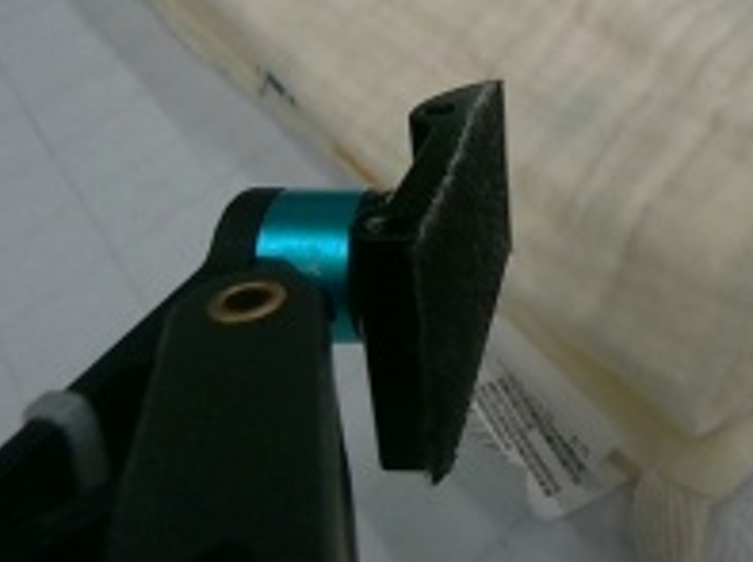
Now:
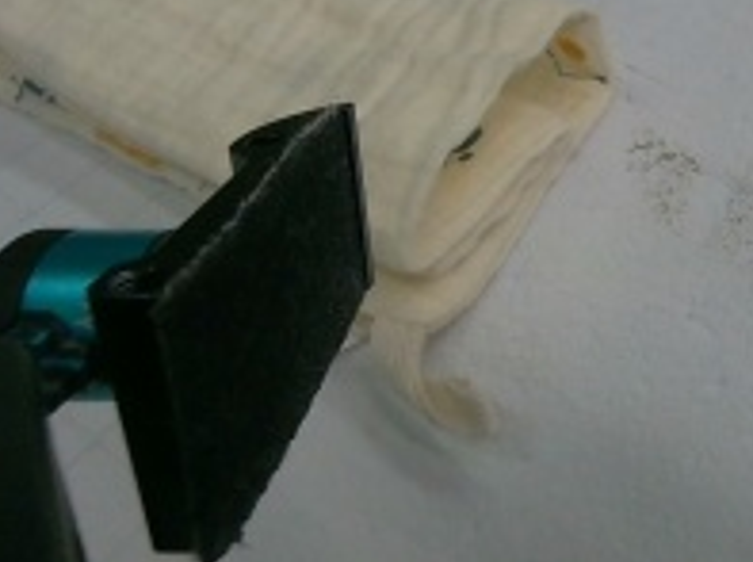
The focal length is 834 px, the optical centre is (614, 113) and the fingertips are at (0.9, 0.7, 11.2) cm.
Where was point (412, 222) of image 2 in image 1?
[714, 376]
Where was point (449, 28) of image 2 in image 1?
out of view
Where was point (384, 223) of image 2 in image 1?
[673, 368]
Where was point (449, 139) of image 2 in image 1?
out of view
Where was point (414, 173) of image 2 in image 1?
[722, 307]
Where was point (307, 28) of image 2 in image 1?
[578, 49]
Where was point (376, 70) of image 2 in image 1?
[668, 126]
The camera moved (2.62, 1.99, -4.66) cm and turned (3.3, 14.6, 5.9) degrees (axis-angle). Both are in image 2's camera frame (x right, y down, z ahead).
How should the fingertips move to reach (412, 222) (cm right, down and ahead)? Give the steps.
In image 1: (714, 376)
Lens distortion: small
Corrected for the turn = (714, 376) rotated by (-3.3, -14.6, -5.9) degrees = (530, 428)
Shift in y = 428 - 222 = 206 px
Pixels from centre = 428 - 113 = 315 px
Depth = (focal length · move down - pixels from centre · move ahead) / shift = (834 · 1.99 - 315 · (-4.66)) / 206 = (1659.66 - (-1467.9)) / 206 = 3127.56 / 206 = 15.2 cm
Right of the camera = (x - centre x) · depth / focal length = (412 - 614) · 15.2 / 834 = -3.7 cm
Down from the camera = (y - centre y) · depth / focal length = (222 - 113) · 15.2 / 834 = 2.0 cm
From the fingertips = (right, down, depth) - fingertips = (-3.7, 2.0, 15.2) - (0.9, 0.7, 11.2) = (-4.6, 1.3, 4.0) cm
If I closed now, would that point be between the fingertips? no
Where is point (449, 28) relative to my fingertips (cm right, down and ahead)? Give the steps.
In image 1: out of view, so can't triangulate
Depth ≈ 18.7 cm
Right of the camera = (x - centre x) · depth / focal length = (449 - 614) · 18.7 / 834 = -3.7 cm
Down from the camera = (y - centre y) · depth / focal length = (28 - 113) · 18.7 / 834 = -1.9 cm
From the fingertips = (right, down, depth) - fingertips = (-3.7, -1.9, 18.7) - (0.9, 0.7, 11.2) = (-4.6, -2.6, 7.5) cm
If I closed now, would that point be between the fingertips? no
